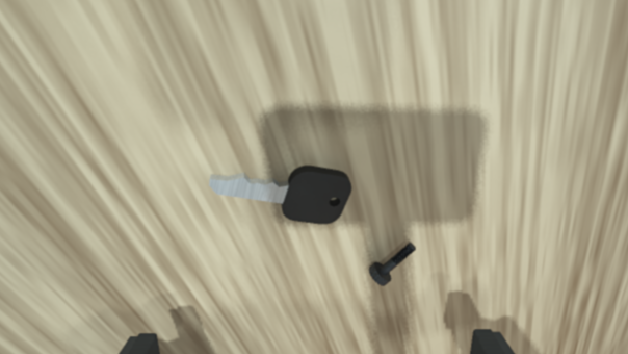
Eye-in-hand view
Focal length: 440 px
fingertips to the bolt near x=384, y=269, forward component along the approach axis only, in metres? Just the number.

0.033

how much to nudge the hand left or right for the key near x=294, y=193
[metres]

left 0.007

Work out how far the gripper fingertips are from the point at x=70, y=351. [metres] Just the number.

0.112

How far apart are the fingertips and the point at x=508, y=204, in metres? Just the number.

0.093

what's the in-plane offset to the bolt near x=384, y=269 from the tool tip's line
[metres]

right 0.028 and up 0.012

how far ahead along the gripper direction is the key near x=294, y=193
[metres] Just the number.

0.018

